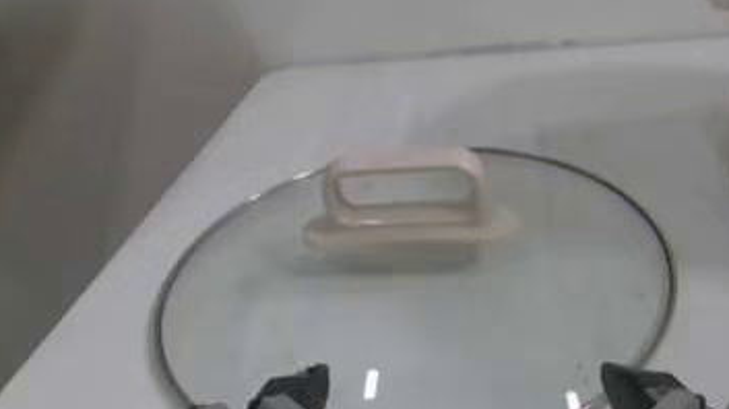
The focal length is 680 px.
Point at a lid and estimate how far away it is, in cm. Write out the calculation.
Position in the image: (455, 273)
Edges: (162, 294), (674, 294)
Size in pixels = 674 - 162 = 512 px
True size ~ 28.2 cm
Depth = focal length * true size / size in pixels = 680 * 28.2 / 512 = 37.5 cm
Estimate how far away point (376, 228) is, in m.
0.372
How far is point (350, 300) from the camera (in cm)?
36.8
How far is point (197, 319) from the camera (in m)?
0.368
